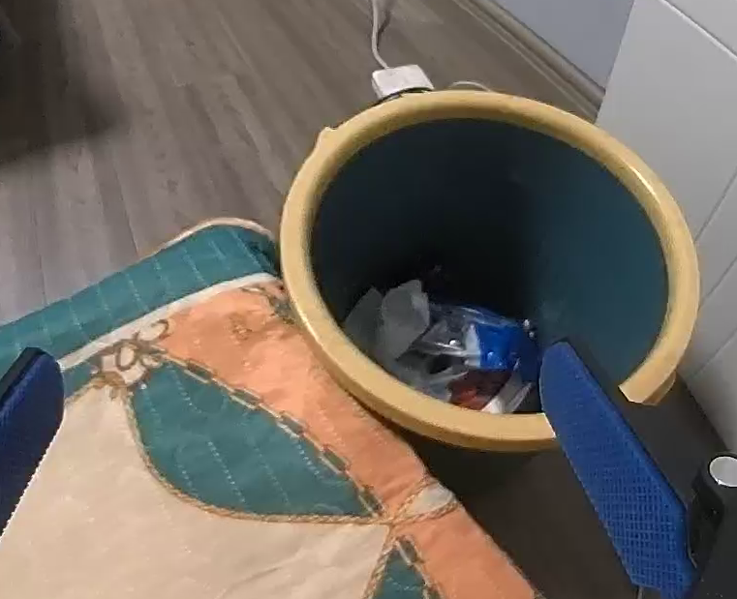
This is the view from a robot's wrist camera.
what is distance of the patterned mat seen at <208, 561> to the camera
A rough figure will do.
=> 26 centimetres
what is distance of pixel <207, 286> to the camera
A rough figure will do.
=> 33 centimetres
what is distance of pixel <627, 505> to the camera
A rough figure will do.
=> 8 centimetres
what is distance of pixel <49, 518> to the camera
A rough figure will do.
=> 26 centimetres
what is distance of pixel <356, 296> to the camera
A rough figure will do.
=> 50 centimetres
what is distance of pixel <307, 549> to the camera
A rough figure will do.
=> 26 centimetres
